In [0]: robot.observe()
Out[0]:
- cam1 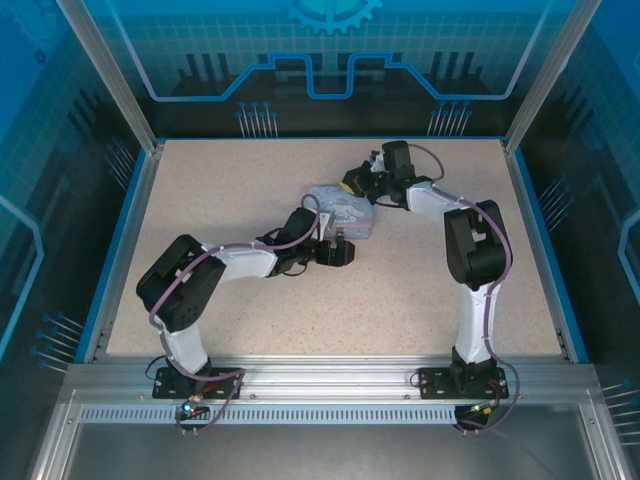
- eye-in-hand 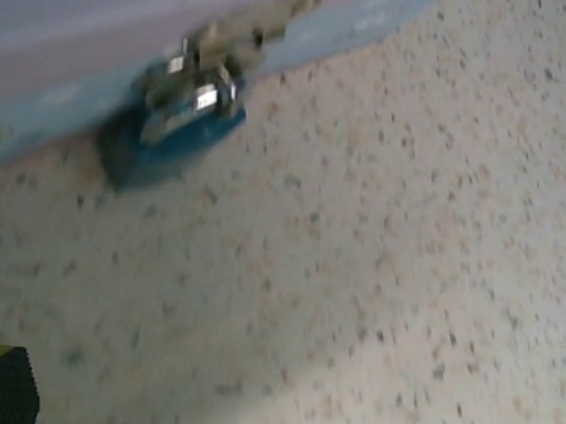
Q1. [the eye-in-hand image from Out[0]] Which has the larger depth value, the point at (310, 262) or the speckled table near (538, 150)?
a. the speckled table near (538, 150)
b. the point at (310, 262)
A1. a

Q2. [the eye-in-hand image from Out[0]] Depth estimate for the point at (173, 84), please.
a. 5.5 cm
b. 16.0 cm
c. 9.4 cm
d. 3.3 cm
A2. c

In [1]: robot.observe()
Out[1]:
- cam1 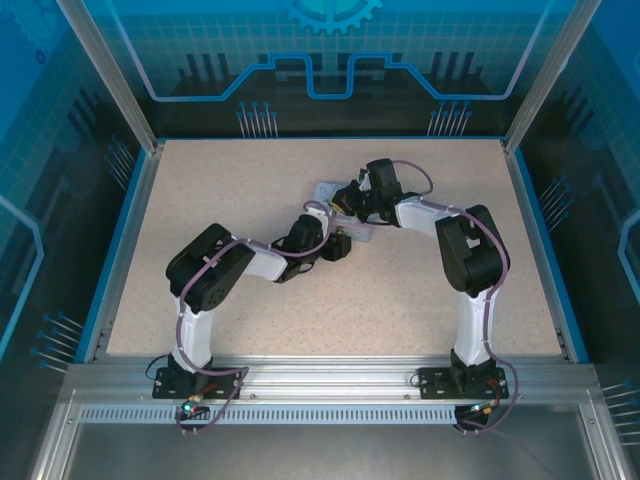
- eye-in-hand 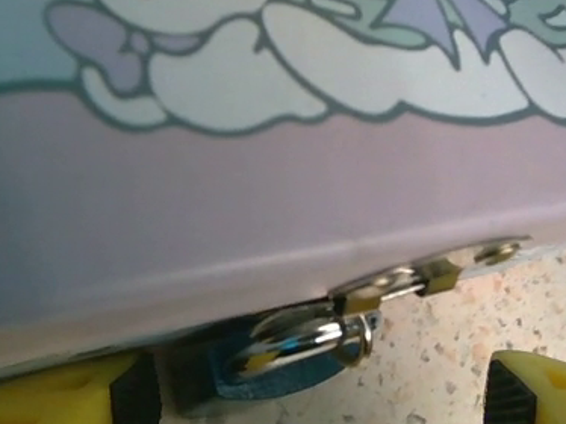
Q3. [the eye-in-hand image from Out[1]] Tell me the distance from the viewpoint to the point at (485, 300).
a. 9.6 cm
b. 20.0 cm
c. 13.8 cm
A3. c

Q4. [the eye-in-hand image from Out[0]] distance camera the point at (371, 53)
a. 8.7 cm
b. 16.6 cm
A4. b

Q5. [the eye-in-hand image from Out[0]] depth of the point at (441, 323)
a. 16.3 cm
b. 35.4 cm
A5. a

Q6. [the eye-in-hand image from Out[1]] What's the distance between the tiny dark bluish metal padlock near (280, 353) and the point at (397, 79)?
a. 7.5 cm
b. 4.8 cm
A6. b

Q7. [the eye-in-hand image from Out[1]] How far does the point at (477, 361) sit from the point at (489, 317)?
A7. 1.1 cm

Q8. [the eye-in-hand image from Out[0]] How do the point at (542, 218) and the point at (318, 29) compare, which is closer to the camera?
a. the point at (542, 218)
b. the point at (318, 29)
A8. b

